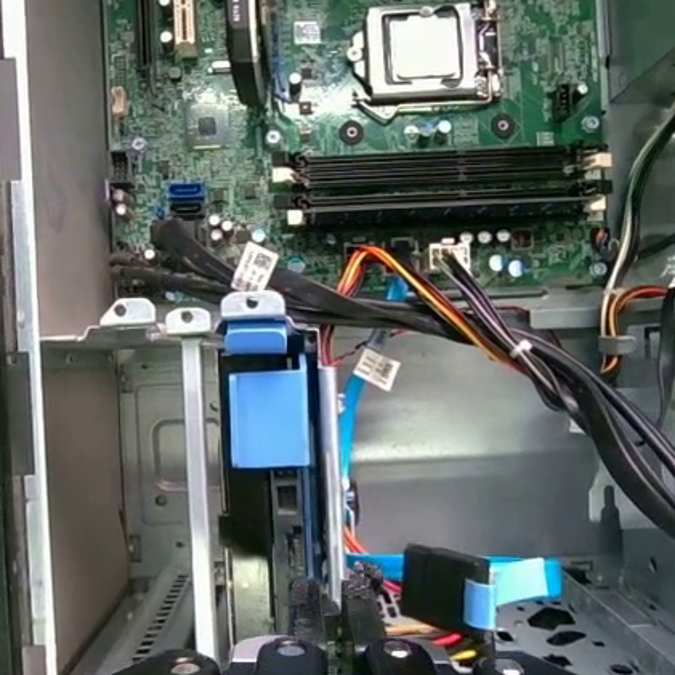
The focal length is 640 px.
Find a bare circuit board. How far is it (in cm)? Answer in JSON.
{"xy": [427, 117], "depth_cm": 31.2}
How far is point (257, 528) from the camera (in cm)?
17.8
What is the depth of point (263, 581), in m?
0.178
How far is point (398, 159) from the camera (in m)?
0.307
